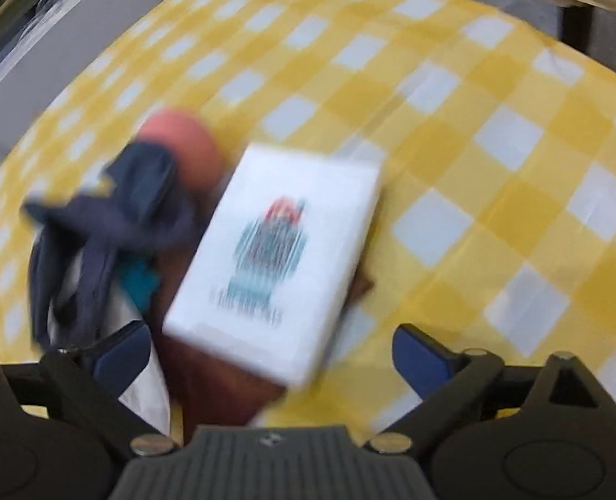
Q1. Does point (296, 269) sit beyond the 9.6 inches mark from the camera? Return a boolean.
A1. false

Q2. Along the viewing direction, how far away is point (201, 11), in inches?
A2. approx. 12 inches

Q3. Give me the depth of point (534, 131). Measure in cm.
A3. approx. 16 centimetres

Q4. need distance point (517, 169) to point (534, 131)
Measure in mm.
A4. approx. 24 millimetres

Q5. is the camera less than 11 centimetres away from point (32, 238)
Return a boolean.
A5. false

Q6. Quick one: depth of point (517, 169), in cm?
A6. approx. 16 centimetres

